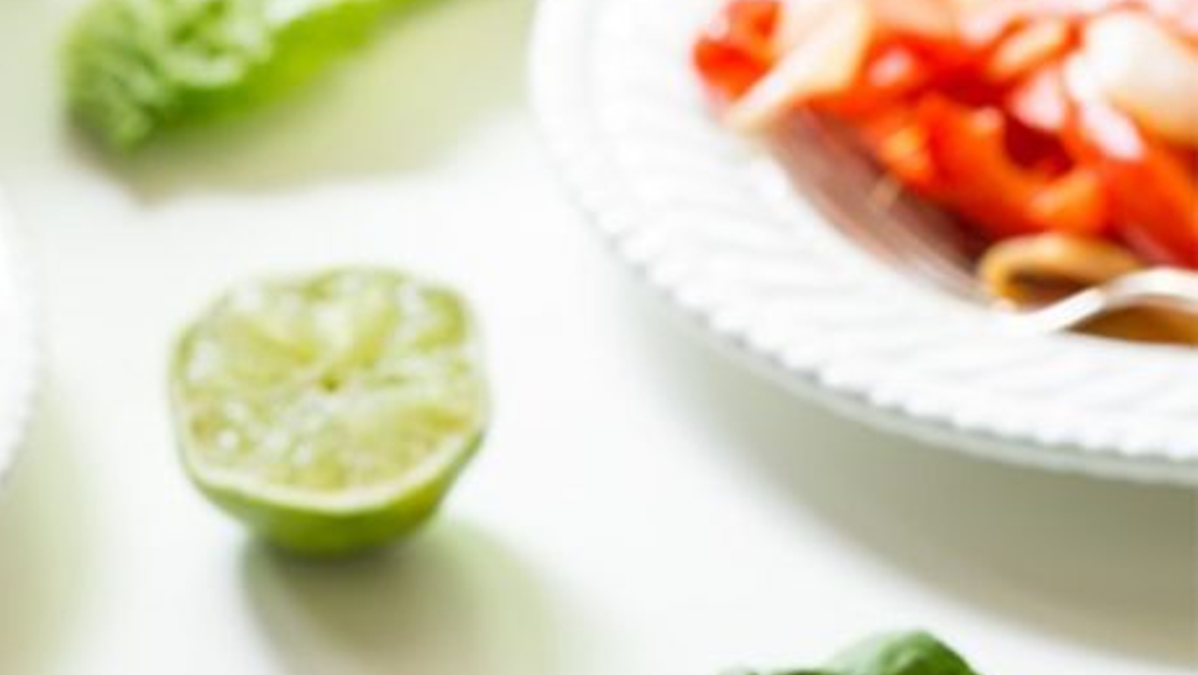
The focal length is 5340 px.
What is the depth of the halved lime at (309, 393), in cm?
81.4
